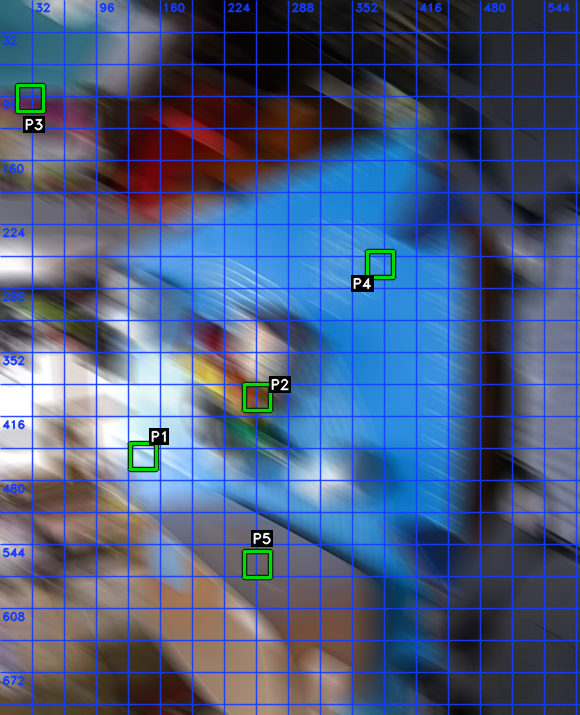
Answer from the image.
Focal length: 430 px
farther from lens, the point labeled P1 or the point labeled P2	point labeled P1
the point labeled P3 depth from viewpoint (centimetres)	68.9
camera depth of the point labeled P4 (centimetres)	30.3
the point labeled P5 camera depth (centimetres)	31.4
